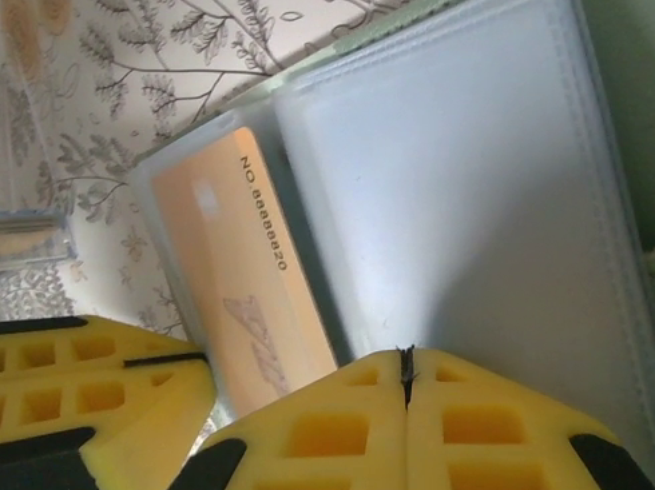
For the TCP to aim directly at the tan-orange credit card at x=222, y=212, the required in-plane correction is 4 cm left and 1 cm up.
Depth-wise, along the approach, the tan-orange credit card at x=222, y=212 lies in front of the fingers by 4 cm.
